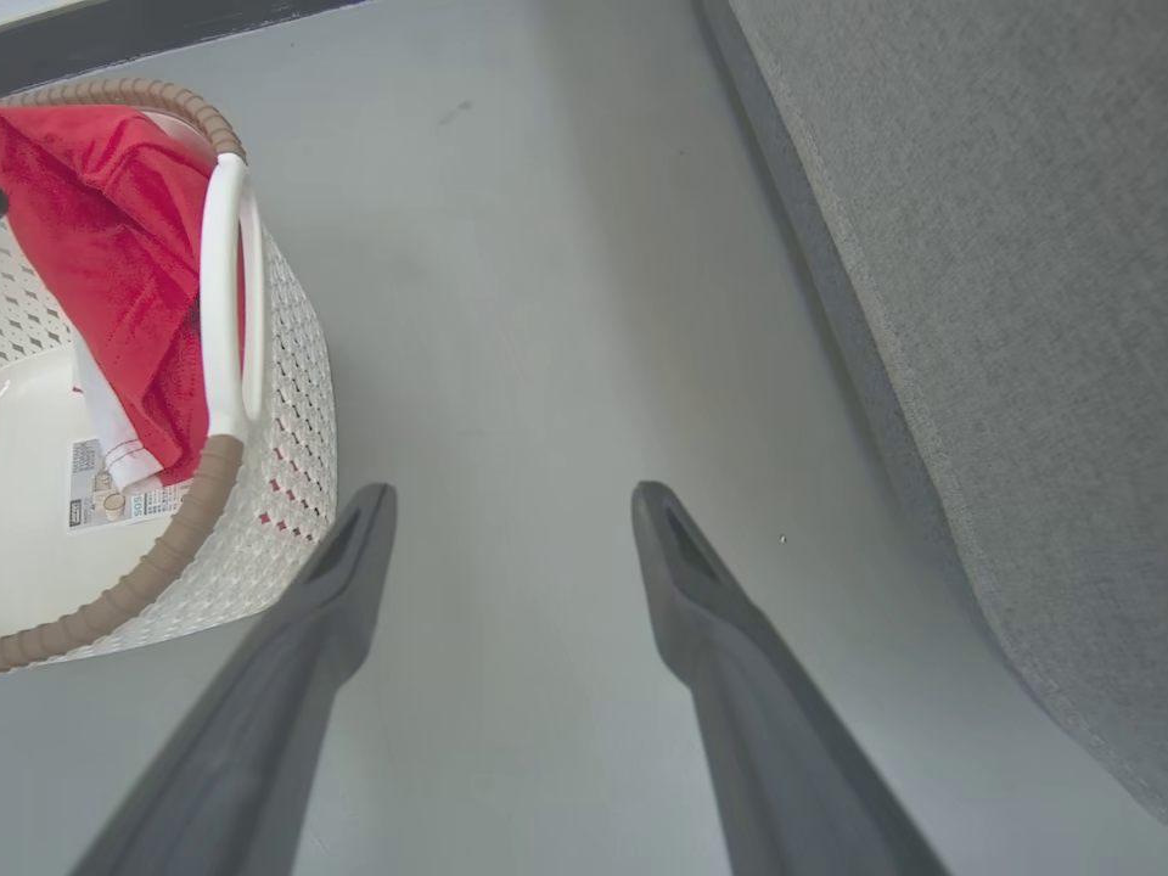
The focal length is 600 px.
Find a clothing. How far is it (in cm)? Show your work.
Position in the image: (108, 242)
Endpoints: (99, 105), (99, 441)
Apparent span = 441 - 105 = 336 px
Actual span ≈ 13.3 cm
Depth = focal length · actual span / apparent span = 600 · 13.3 / 336 = 23.8 cm
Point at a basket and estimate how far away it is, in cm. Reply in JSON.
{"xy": [290, 400], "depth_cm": 25.6}
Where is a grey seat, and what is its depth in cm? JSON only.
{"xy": [1070, 305], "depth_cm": 13.1}
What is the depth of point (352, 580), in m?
0.088
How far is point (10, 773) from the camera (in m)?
0.312
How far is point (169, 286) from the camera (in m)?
0.232
